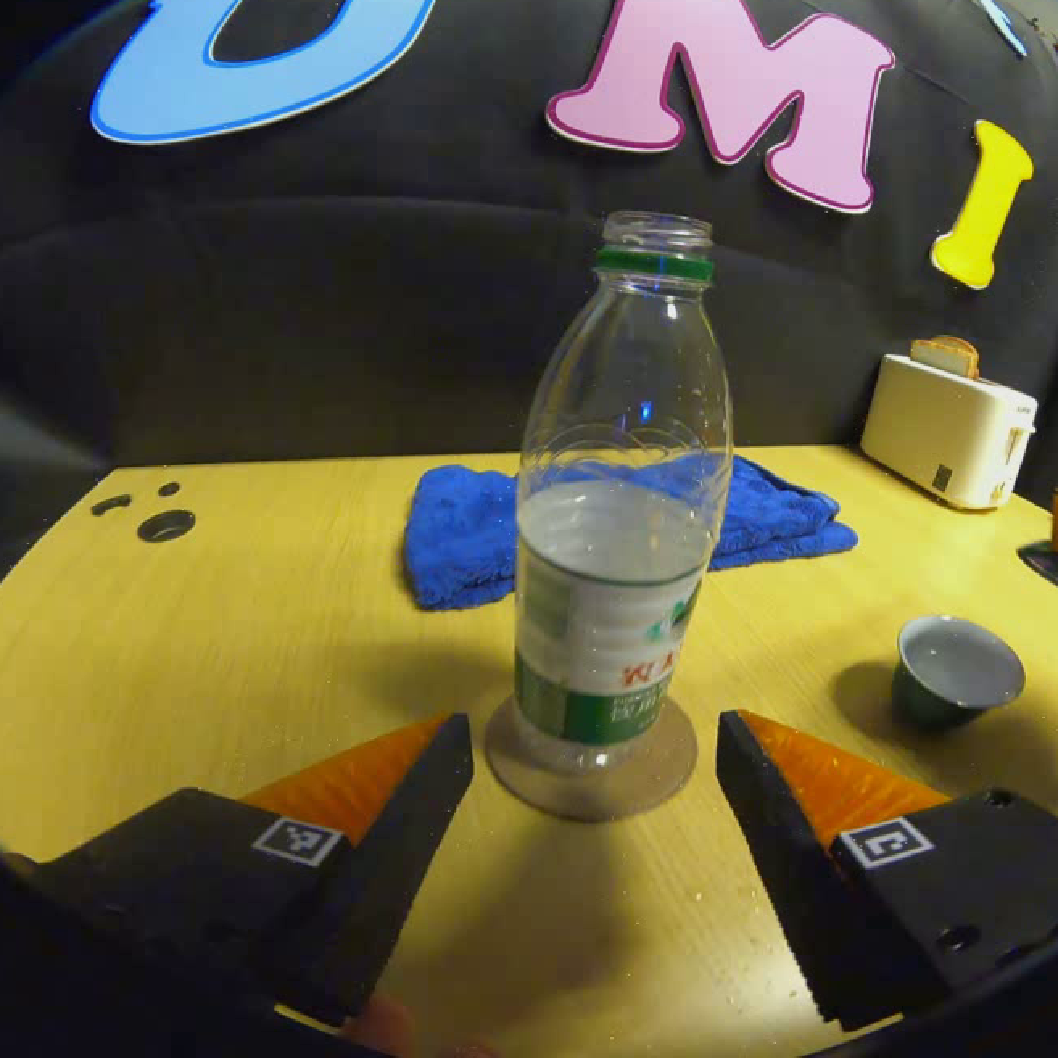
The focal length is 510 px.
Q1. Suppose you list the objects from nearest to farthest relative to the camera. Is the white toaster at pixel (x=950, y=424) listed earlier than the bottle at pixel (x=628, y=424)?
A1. no

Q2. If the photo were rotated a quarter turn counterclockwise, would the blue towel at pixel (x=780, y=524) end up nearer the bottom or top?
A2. top

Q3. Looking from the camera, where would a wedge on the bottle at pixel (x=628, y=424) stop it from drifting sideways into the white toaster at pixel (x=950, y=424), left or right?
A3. right

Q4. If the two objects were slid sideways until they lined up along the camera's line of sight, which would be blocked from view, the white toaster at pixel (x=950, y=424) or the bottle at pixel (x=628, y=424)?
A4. the white toaster

